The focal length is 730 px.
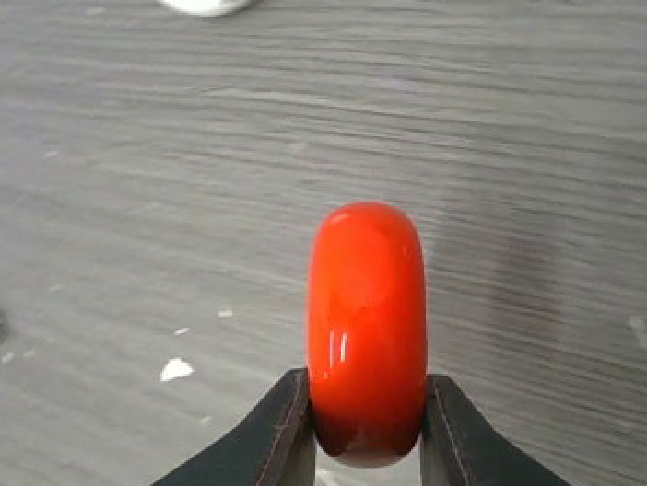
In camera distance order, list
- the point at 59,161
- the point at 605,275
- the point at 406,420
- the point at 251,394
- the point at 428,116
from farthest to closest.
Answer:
1. the point at 59,161
2. the point at 251,394
3. the point at 428,116
4. the point at 605,275
5. the point at 406,420

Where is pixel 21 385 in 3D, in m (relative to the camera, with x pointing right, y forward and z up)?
(-0.111, 0.272, -0.053)

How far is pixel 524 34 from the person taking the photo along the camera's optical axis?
0.185 metres

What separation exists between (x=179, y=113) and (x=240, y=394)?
9.4 centimetres

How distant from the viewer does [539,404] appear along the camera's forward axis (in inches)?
6.83

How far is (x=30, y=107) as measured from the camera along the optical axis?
28.2cm

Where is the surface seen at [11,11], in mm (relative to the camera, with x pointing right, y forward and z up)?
(-118, 293, 88)

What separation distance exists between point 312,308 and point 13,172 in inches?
7.96

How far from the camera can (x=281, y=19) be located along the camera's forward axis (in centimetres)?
22.6

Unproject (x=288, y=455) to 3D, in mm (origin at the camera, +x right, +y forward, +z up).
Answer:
(-5, 101, -30)

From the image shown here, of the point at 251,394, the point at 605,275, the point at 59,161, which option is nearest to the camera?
the point at 605,275

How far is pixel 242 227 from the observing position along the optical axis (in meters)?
0.226

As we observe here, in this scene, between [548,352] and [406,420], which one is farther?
[548,352]

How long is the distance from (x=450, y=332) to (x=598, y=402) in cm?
4.1

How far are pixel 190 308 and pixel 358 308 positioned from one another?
128 mm

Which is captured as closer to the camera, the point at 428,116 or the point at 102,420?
the point at 428,116

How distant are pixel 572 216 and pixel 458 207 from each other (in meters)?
0.030

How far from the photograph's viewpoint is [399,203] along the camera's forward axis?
0.199 metres

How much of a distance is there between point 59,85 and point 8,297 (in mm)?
81

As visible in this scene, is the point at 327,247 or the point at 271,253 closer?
the point at 327,247

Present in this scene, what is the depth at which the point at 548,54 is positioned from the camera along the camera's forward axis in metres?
0.182

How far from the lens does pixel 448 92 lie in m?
0.195

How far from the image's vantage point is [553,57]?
0.181m
